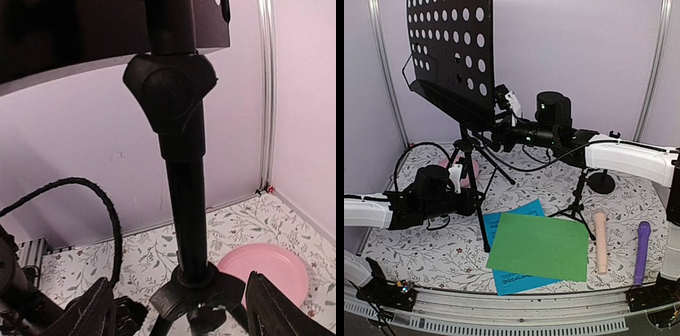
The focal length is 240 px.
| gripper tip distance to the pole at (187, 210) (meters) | 0.041 |
